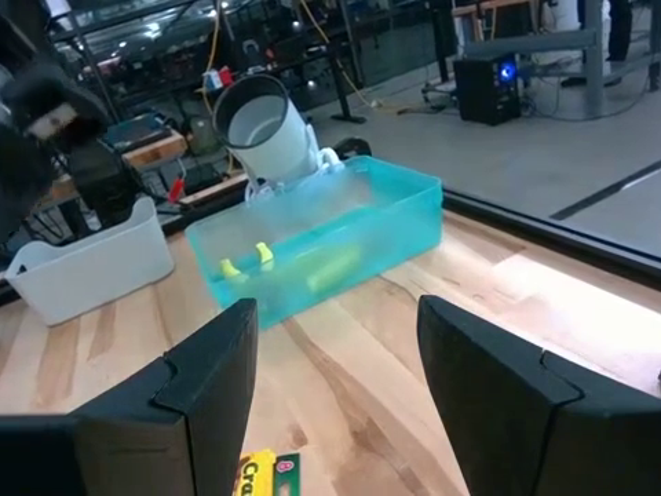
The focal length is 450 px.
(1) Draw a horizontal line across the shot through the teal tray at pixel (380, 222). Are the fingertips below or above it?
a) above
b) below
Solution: b
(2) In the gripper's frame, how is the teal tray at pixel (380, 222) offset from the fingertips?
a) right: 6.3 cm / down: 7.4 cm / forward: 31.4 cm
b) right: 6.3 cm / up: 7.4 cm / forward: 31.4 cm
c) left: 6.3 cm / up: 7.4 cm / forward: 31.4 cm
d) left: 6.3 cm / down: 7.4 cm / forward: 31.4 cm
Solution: a
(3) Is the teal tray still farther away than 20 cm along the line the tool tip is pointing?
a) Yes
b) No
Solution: a
